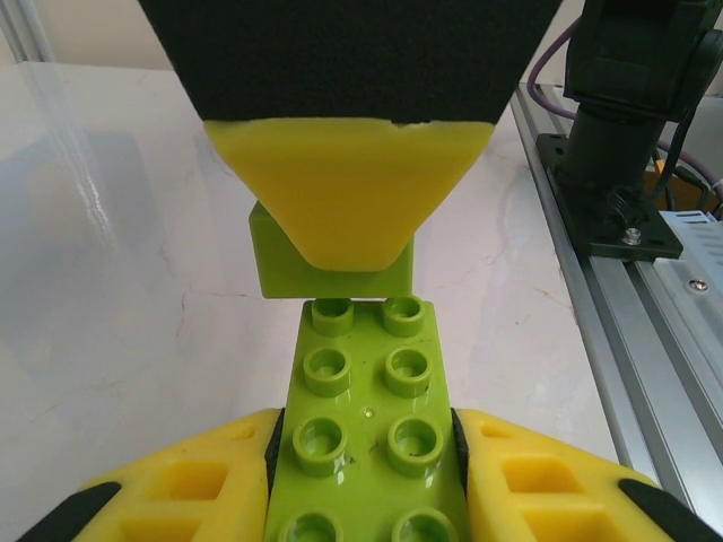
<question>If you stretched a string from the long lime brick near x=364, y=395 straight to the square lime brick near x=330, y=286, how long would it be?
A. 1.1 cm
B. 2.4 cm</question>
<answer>B.</answer>
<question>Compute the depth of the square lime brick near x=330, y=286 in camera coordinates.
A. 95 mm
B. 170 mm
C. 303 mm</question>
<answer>A.</answer>
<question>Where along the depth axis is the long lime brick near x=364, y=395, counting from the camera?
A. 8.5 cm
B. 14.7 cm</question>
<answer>A.</answer>
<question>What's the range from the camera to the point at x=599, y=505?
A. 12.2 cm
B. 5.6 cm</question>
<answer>B.</answer>
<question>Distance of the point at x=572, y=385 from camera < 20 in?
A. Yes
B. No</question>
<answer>A.</answer>
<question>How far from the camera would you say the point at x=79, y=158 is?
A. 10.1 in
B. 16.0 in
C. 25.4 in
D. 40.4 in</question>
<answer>B.</answer>
